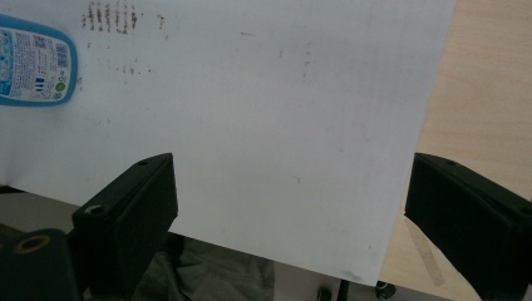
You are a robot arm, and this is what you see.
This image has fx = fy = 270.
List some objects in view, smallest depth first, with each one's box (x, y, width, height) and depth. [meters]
- blue plastic bottle: [0, 15, 78, 92], 0.277 m
- white paper sheet: [0, 0, 454, 285], 0.280 m
- gray fabric: [132, 238, 143, 63], 0.446 m

